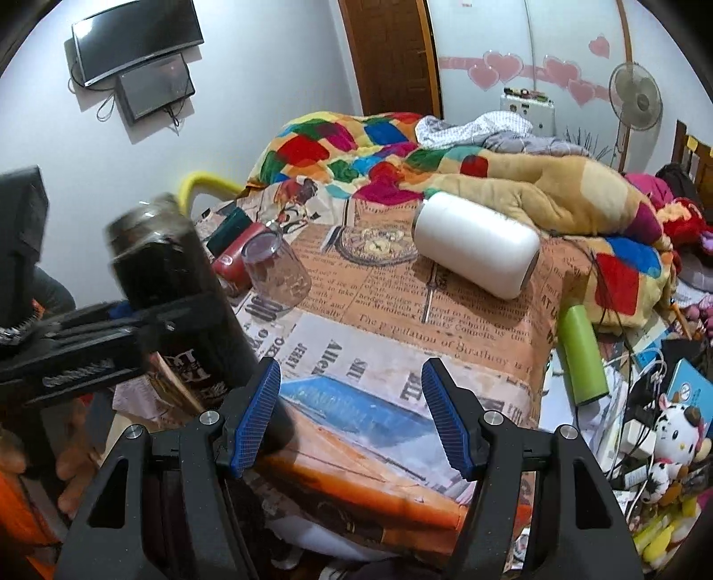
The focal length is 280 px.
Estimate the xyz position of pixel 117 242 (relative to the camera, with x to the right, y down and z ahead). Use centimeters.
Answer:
(-11.5, -2.7, 10.0)

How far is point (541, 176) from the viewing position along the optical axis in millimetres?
476

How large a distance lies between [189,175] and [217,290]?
4.851 feet

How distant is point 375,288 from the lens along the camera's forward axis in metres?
0.33

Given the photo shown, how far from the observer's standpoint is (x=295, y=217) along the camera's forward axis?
0.60 metres

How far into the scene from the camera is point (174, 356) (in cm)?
13.6

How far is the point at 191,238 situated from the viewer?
4.78 inches

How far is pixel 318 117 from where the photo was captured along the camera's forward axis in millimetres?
914

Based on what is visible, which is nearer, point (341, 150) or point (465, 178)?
point (465, 178)

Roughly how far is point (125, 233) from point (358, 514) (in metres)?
0.29

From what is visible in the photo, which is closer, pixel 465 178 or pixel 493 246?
pixel 493 246

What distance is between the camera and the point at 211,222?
0.76 m

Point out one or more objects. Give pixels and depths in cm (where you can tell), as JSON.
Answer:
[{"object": "red cup", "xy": [234, 263], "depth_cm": 35.8}, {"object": "white tumbler", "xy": [477, 243], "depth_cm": 25.0}, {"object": "dark green cup", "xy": [230, 230], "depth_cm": 41.6}, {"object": "clear glass", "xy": [276, 268]}, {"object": "green bottle", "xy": [581, 353], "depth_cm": 30.7}, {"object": "colourful quilt", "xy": [401, 152], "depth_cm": 77.7}]

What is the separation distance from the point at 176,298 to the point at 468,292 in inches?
11.22

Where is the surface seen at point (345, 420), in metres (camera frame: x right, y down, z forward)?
(-0.003, 0.116, 0.237)

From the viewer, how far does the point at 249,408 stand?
0.256 ft

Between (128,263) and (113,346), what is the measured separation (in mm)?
58

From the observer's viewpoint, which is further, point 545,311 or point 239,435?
point 545,311
